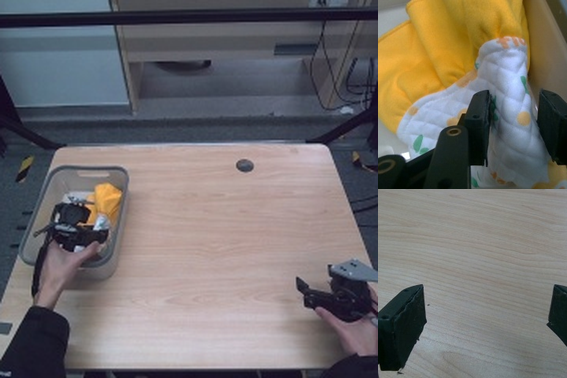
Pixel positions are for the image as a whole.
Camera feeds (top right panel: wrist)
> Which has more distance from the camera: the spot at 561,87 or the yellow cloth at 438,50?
The yellow cloth at 438,50
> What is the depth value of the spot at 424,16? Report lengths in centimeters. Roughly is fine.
14 cm
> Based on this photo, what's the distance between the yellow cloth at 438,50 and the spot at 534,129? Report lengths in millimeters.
93 mm
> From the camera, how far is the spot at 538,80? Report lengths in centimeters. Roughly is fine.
13 cm
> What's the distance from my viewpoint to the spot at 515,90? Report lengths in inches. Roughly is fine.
3 in
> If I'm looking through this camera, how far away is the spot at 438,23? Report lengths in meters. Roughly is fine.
0.13 m
